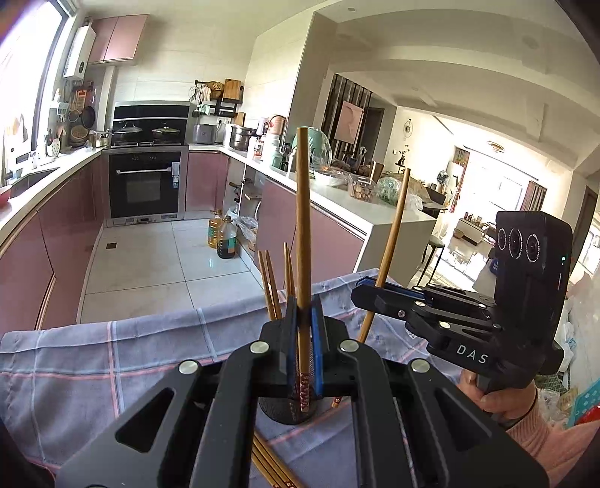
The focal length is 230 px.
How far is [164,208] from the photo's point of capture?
205.7cm

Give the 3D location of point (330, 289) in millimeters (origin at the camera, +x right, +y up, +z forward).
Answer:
(65, -105, 508)

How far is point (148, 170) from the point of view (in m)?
1.772

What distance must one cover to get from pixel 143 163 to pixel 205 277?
1.291 metres

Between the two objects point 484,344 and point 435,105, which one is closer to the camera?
point 484,344

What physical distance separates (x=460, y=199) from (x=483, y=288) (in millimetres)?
2811

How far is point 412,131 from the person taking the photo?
4.277 m

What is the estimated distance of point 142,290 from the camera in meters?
1.253

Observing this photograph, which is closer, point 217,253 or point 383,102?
point 217,253

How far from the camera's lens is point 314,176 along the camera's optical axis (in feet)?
4.238

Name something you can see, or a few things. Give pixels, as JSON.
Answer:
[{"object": "cloth", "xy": [93, 360]}, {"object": "chopstick", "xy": [302, 240]}]

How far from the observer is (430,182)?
493.8 centimetres

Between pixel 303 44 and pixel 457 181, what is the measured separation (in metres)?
5.219

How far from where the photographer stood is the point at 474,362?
8.7cm

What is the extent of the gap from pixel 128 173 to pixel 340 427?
238.7 cm

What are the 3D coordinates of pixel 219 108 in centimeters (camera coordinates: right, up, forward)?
(-98.9, 161.2, 230.3)

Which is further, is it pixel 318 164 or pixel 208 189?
pixel 208 189

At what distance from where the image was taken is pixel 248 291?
1550mm
